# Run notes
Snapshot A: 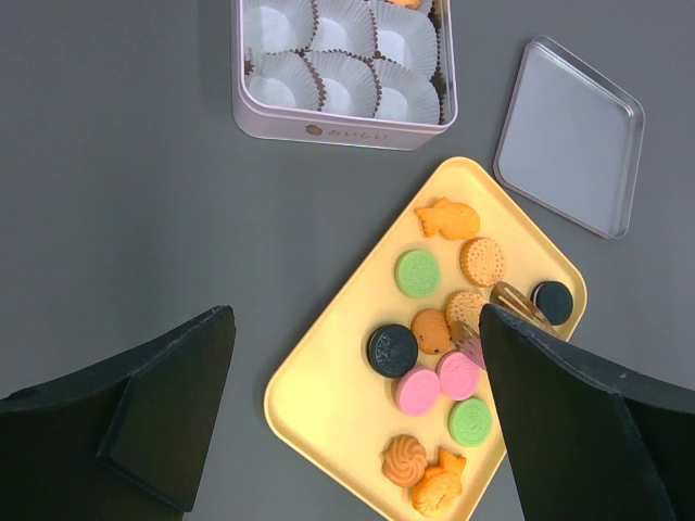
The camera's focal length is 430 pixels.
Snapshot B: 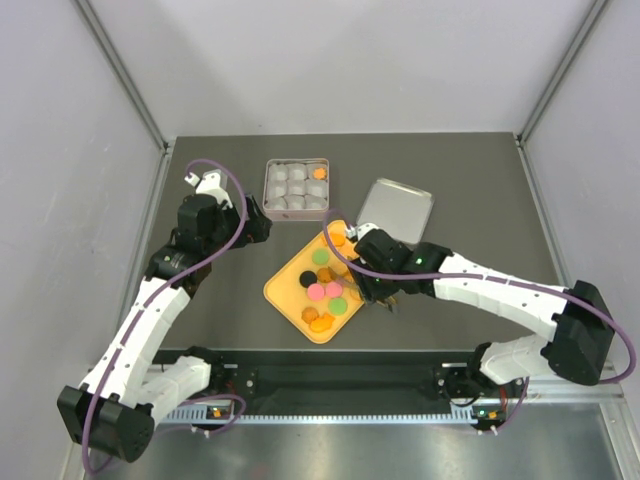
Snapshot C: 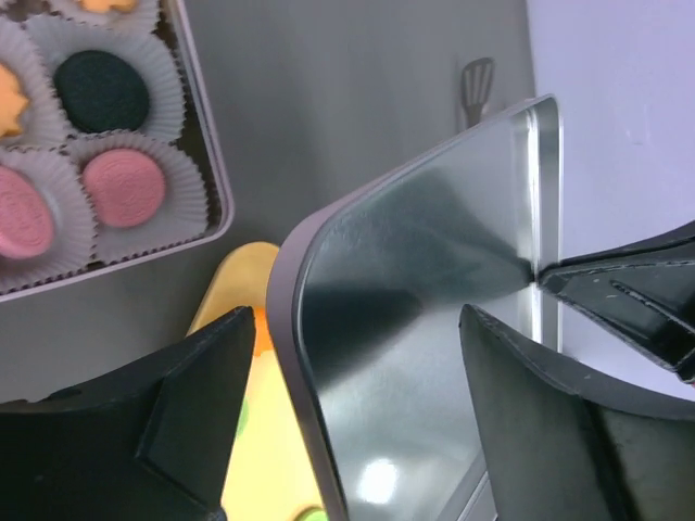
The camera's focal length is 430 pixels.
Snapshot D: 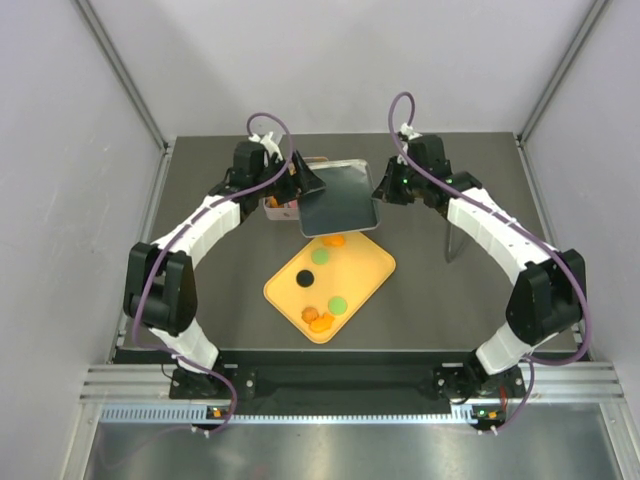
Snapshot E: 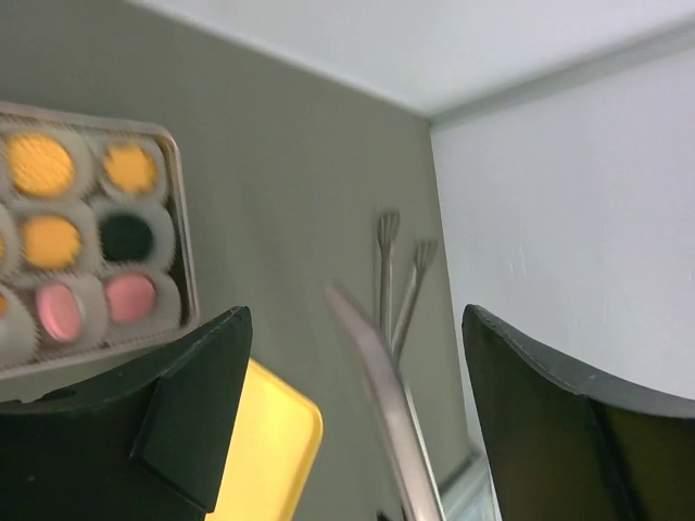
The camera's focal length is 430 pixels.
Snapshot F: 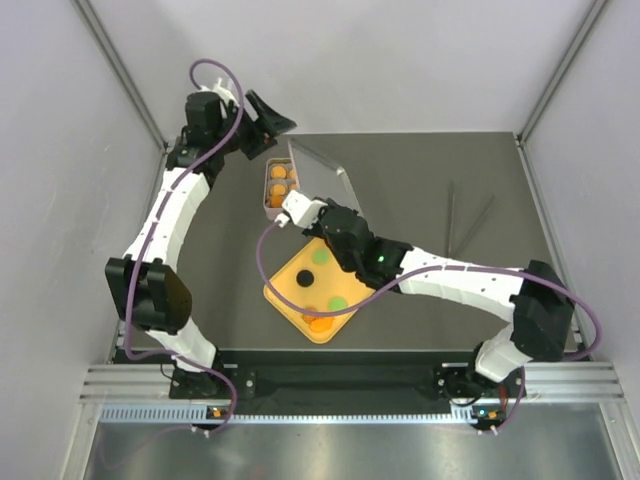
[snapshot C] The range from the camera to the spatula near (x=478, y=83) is 534 millimetres.
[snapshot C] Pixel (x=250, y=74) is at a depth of 310 millimetres.
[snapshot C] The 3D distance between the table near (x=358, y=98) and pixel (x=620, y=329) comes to 283 millimetres.
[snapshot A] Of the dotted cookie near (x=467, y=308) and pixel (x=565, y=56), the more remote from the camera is pixel (x=565, y=56).
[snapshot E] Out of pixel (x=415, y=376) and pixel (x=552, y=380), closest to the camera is pixel (x=552, y=380).
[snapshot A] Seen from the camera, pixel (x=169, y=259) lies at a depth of 324 millimetres.
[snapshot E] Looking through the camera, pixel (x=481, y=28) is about 570 millimetres away.
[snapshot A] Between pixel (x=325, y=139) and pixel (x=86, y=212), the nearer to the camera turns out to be pixel (x=86, y=212).
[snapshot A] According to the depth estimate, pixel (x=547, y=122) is 475 millimetres from the camera.
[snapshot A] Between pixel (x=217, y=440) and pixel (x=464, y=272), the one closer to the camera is pixel (x=217, y=440).
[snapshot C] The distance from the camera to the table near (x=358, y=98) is 389 millimetres.
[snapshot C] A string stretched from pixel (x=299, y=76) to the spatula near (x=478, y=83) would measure 290 millimetres.
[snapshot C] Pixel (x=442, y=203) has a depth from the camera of 163 millimetres.
